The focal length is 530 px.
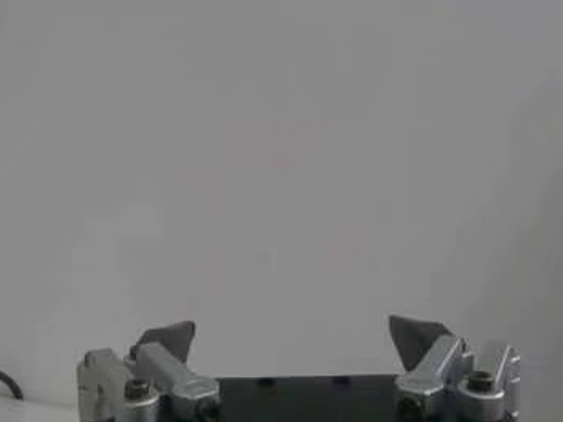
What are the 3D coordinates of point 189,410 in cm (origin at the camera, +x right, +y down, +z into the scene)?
(-2.6, 5.7, 14.9)

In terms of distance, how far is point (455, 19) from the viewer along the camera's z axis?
1.737ft

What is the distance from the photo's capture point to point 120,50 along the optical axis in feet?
1.696

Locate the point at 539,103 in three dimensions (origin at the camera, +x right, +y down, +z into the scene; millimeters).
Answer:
(262, -109, 533)

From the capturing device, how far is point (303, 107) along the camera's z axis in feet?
1.712

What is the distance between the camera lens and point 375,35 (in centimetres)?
52.6

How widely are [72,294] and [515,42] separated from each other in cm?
50.8

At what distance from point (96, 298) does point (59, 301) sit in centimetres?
3.6

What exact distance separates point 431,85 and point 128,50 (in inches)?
11.85

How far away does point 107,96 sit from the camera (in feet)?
1.693

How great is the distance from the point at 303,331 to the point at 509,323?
20.7 cm

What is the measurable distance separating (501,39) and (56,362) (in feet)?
1.791

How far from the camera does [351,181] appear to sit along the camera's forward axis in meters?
0.522

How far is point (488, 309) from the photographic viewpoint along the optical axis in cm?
52.4

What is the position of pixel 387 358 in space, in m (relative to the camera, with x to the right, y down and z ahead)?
(0.105, 0.146, 0.519)

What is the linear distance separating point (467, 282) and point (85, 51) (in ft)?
1.446

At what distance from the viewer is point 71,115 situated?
51.5 cm

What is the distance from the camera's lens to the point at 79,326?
0.511 m
